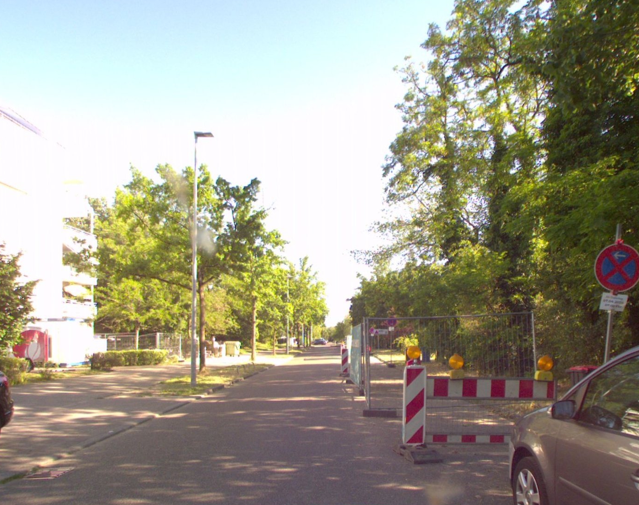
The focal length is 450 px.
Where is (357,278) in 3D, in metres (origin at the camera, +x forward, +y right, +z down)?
(27.04, 2.30, 1.59)

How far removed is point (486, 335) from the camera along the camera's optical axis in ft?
49.4

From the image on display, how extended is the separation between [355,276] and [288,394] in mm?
14926

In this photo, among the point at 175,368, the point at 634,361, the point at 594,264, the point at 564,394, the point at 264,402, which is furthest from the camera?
the point at 175,368

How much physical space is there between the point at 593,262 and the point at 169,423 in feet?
25.5

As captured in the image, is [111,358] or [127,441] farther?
[111,358]

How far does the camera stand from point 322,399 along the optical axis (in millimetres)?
11359

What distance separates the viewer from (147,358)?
2606 centimetres

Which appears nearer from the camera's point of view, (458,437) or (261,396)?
(458,437)

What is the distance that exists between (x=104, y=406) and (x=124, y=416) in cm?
169

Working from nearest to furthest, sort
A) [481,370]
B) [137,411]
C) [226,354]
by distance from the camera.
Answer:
[137,411] < [481,370] < [226,354]

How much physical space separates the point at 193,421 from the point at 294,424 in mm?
2285

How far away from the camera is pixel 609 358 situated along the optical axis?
2663 millimetres

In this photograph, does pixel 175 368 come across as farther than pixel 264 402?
Yes

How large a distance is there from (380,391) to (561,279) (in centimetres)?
636

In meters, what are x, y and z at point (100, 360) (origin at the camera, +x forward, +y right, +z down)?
(21.66, -10.70, 5.21)

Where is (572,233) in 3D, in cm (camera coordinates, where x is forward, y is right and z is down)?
(674, 375, -26)

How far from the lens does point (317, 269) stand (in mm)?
79815

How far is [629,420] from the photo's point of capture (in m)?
2.64

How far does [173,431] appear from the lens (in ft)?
25.7

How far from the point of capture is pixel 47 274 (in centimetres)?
3281

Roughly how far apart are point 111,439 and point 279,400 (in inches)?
191

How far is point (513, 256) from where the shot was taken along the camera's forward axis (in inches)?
569
